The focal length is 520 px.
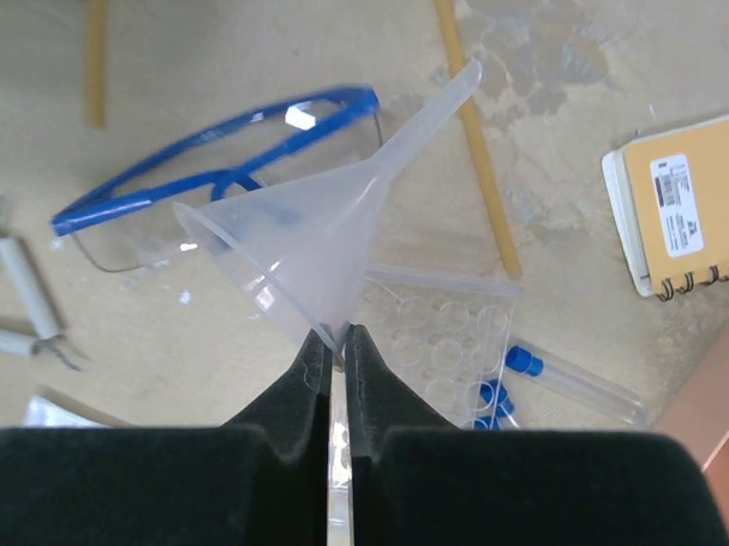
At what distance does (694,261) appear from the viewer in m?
0.274

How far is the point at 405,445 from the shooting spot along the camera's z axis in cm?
3.5

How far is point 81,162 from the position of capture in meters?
0.258

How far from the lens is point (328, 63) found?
0.261 meters

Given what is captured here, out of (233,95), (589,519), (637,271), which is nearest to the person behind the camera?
(589,519)

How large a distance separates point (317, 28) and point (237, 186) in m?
0.088

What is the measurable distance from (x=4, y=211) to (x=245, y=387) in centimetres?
15.3

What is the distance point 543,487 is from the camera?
32 mm

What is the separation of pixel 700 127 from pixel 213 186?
0.815 feet

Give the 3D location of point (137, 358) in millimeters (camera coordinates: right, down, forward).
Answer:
(-121, 45, 273)

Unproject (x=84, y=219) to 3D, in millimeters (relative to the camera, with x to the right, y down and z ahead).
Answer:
(-134, -26, 244)

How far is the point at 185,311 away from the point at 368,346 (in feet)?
0.578

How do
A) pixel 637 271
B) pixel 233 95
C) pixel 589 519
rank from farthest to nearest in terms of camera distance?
pixel 637 271 → pixel 233 95 → pixel 589 519

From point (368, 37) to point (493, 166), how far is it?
9.0 cm

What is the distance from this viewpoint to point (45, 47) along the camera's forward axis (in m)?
0.250

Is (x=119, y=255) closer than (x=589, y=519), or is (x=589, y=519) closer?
(x=589, y=519)

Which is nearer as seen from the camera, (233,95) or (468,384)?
(233,95)

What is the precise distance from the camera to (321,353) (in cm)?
11.7

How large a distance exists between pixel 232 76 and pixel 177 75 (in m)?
0.027

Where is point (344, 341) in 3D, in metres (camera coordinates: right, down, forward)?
(-0.005, 0.017, 0.128)

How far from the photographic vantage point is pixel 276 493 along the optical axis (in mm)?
44

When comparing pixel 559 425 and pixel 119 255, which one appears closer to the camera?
pixel 119 255

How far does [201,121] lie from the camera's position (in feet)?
0.853
